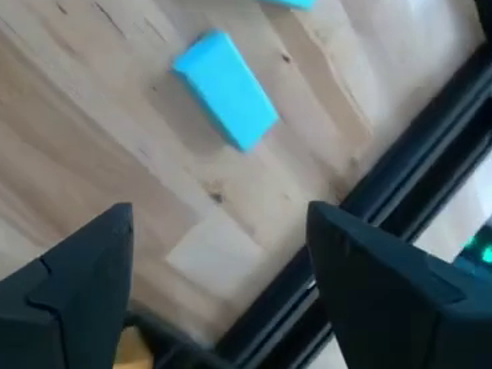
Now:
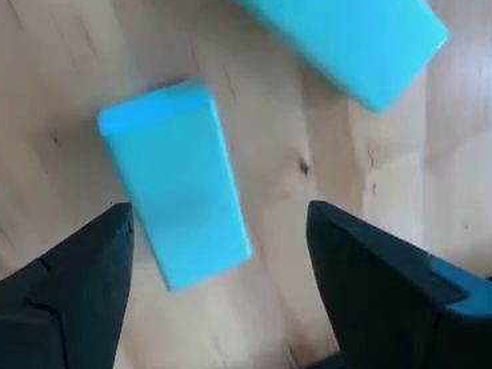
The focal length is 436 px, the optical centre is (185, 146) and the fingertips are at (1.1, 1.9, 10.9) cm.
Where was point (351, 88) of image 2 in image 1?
[290, 3]
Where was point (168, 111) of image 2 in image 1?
[208, 51]
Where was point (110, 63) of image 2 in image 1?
[168, 37]
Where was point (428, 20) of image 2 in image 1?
out of view
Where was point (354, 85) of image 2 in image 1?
[290, 1]
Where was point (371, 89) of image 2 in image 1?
out of view
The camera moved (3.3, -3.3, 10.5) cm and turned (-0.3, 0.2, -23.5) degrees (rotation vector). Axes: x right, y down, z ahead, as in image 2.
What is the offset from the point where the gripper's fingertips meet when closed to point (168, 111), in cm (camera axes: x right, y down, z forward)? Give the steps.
In image 1: (208, 51)
Lens distortion: small
Without the rotation = (208, 51) rotated by (0.3, -0.2, 23.5) degrees = (243, 65)
Disparity in x = 243 - 168 = 75 px
Pixels from centre = 243 - 185 = 58 px
Depth = (focal length · move right - pixels from centre · move ahead) / disparity = (436 · 3.3 - 58 · 10.5) / 75 = (1438.8 - 609) / 75 = 829.8 / 75 = 11.1 cm
Right of the camera = (x - centre x) · depth / focal length = (168 - 185) · 11.1 / 436 = -0.4 cm
Down from the camera = (y - centre y) · depth / focal length = (111 - 146) · 11.1 / 436 = -0.9 cm
Offset = (right, down, depth) - fingertips = (-0.4, -0.9, 11.1) - (1.1, 1.9, 10.9) = (-1.5, -2.8, 0.2) cm
Between the fingers? no
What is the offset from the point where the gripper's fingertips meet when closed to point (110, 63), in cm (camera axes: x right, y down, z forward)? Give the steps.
In image 1: (168, 37)
Lens distortion: small
Without the rotation = (168, 37) rotated by (0.3, -0.2, 23.5) degrees = (212, 37)
Disparity in x = 212 - 110 = 102 px
Pixels from centre = 212 - 185 = 27 px
Depth = (focal length · move right - pixels from centre · move ahead) / disparity = (436 · 3.3 - 27 · 10.5) / 102 = (1438.8 - 283.5) / 102 = 1155.3 / 102 = 11.3 cm
Right of the camera = (x - centre x) · depth / focal length = (110 - 185) · 11.3 / 436 = -1.9 cm
Down from the camera = (y - centre y) · depth / focal length = (63 - 146) · 11.3 / 436 = -2.2 cm
Offset = (right, down, depth) - fingertips = (-1.9, -2.2, 11.3) - (1.1, 1.9, 10.9) = (-3.0, -4.1, 0.4) cm
Between the fingers? no
